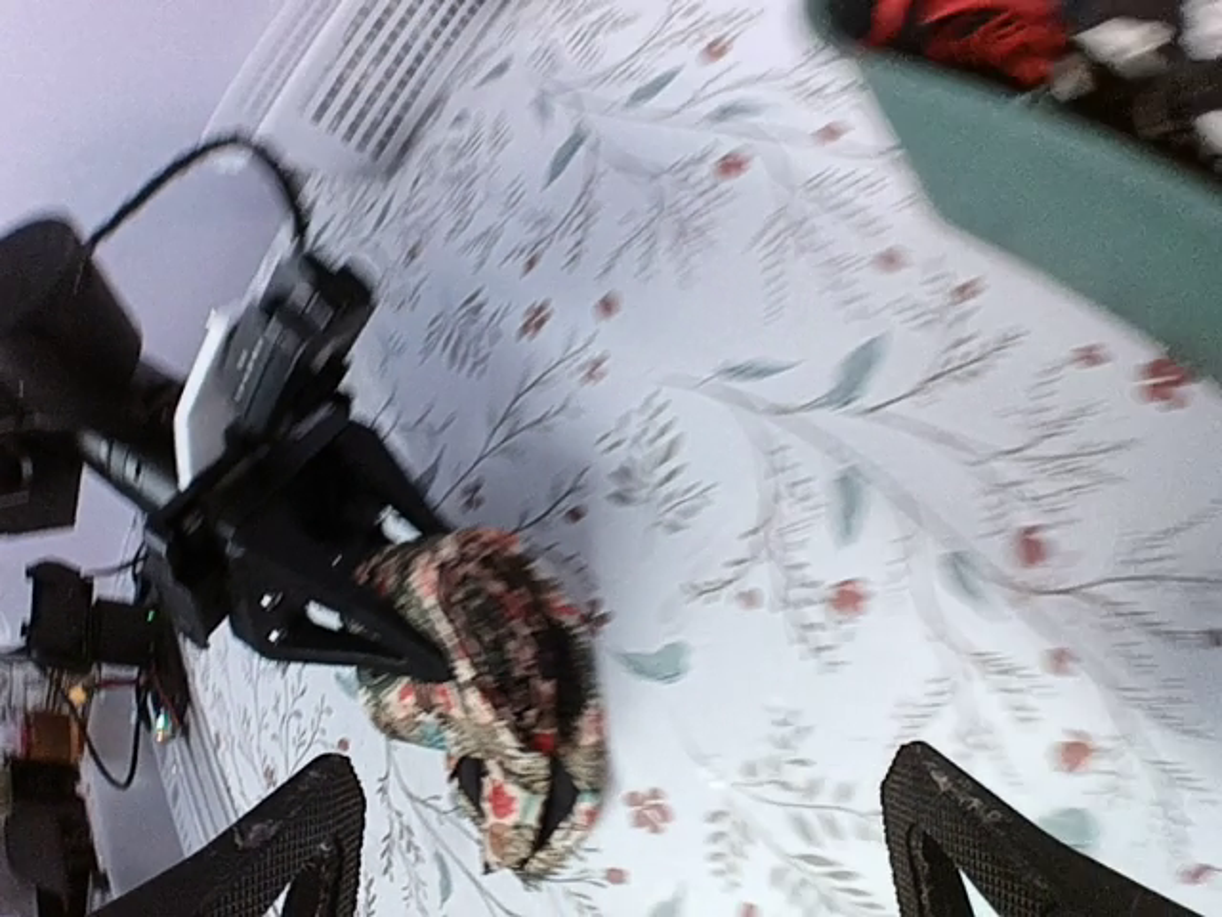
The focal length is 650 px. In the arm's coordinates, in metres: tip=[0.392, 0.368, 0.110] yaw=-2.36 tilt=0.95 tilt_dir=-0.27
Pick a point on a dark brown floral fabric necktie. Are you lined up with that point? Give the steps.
Dark brown floral fabric necktie: at (516, 721)
Spot straight below the gripper: (815, 730)
Offset right in the picture ≈ -0.086 m
Offset up in the picture ≈ 0.005 m
Picture right, in the arm's axes = (cos(yaw), sin(yaw)) = (cos(-2.36), sin(-2.36)) = (-0.710, -0.704)
Picture up, in the arm's axes = (-sin(yaw), cos(yaw)) = (0.704, -0.710)
Move = offset right × picture right + offset up × picture up = -0.086 × (-0.710, -0.704) + 0.005 × (0.704, -0.710) = (0.065, 0.057) m
Target = tip + move = (0.392, 0.368) + (0.065, 0.057) = (0.457, 0.425) m
Distance to move = √(0.065² + 0.057²) = 0.086 m
Lined up (within 0.02 m)? 0.086 ≥ 0.02, so no
